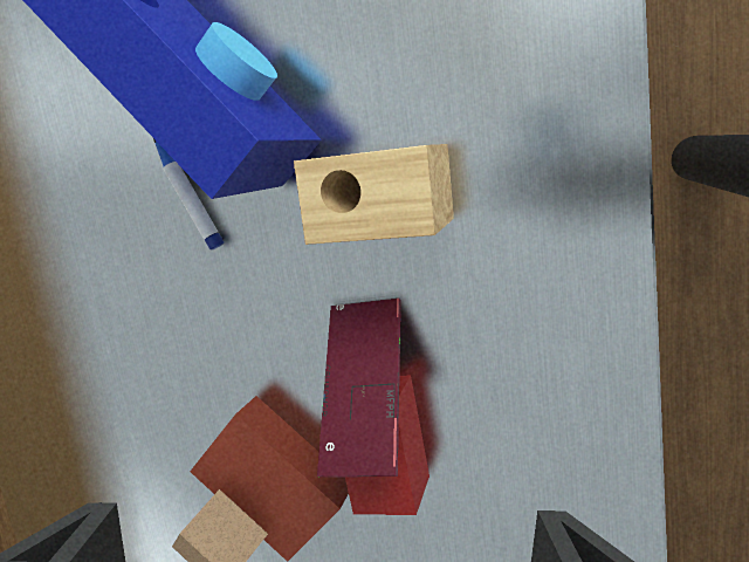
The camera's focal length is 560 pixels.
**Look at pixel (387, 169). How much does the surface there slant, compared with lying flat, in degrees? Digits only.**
0

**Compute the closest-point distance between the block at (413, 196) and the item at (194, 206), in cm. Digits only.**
10.1

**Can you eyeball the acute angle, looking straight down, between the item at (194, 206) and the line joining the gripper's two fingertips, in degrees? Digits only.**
59

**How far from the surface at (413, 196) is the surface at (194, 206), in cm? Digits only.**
20.0

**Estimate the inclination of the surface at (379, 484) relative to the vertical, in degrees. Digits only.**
90

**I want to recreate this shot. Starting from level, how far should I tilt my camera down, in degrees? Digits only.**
68

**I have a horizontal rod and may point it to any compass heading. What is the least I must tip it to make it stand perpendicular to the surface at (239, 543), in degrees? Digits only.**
32

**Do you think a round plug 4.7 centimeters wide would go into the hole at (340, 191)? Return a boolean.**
False

